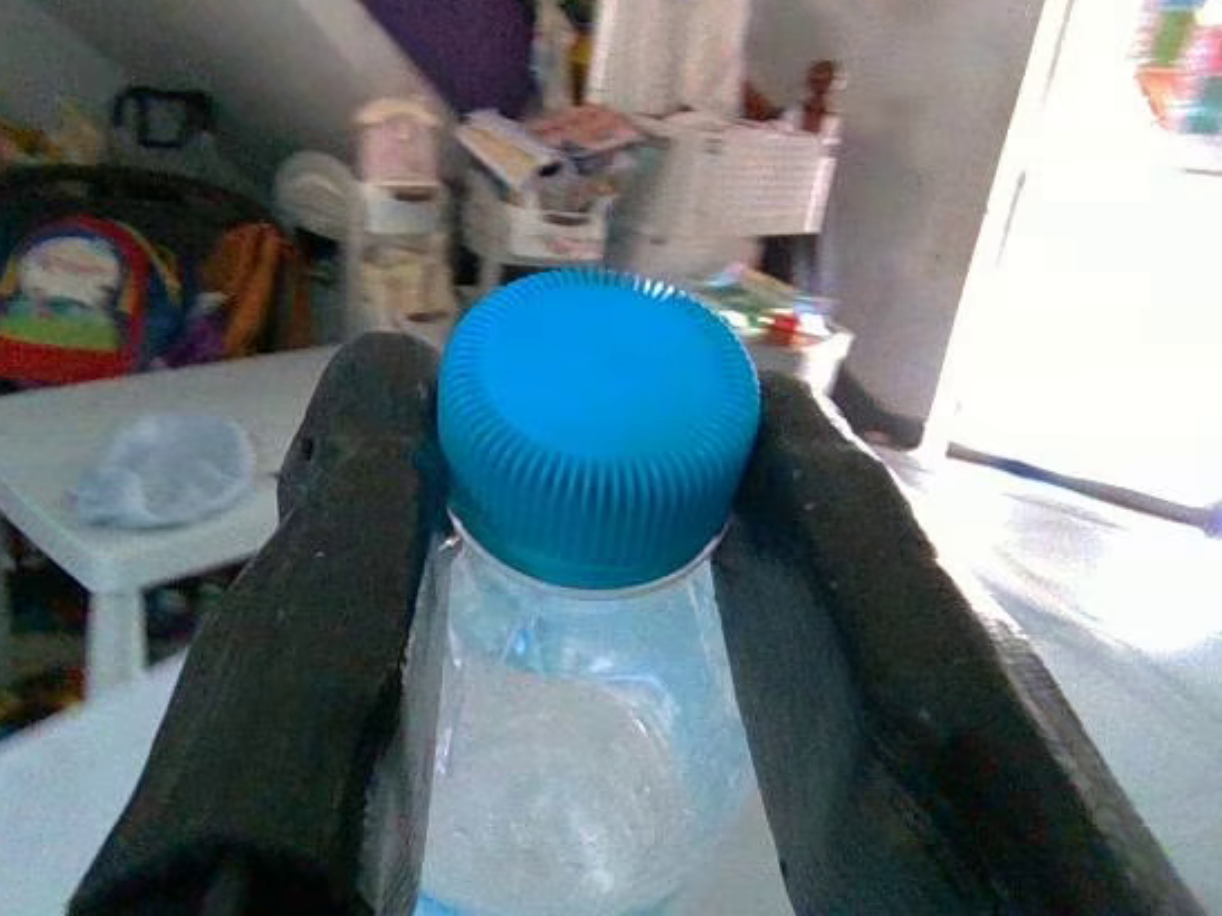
Quick check: the blue cap at (599, 401) wider than 70 millimetres? Yes or no?
no
